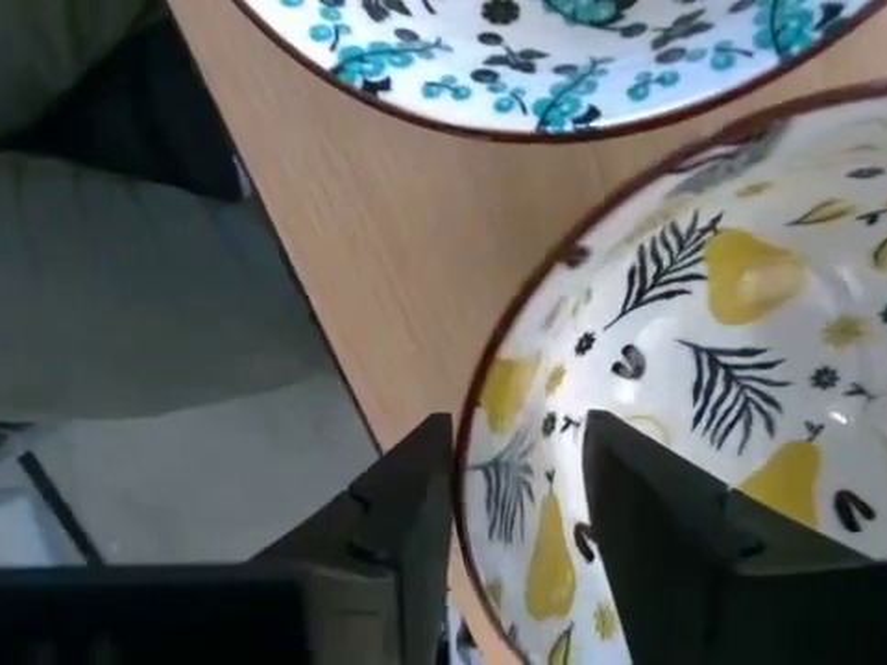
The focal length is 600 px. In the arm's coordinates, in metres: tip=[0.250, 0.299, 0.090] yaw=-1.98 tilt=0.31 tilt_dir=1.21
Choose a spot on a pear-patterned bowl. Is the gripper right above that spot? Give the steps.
Pear-patterned bowl: pixel (826, 372)
Where the gripper would land: (524, 436)
Error right in the image: about 0.059 m
Error up in the image: about 0.003 m
Image right, in the arm's axes = (cos(yaw), sin(yaw)) = (cos(-1.98), sin(-1.98)) = (-0.398, -0.917)
Image up, in the arm's axes = (-sin(yaw), cos(yaw)) = (0.917, -0.398)
Move = error right * image right + error up * image up = 0.059 * (-0.398, -0.917) + 0.003 * (0.917, -0.398) = (-0.021, -0.055) m
New position = tip + move = (0.250, 0.299) + (-0.021, -0.055) = (0.229, 0.244) m
Length of the move = sqrt((-0.021)^2 + (-0.055)^2) = 0.059 m
Lined up (within 0.02 m)? 0.059 >= 0.02, so no
